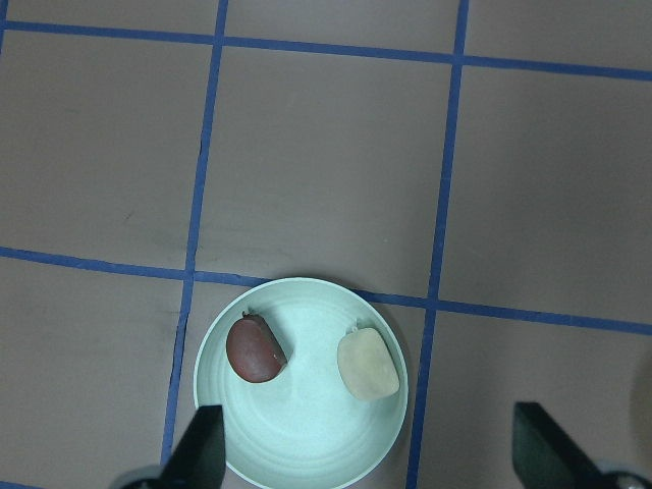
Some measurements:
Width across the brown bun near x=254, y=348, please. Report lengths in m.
around 0.047 m

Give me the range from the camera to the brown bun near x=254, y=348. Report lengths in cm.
around 43.0 cm

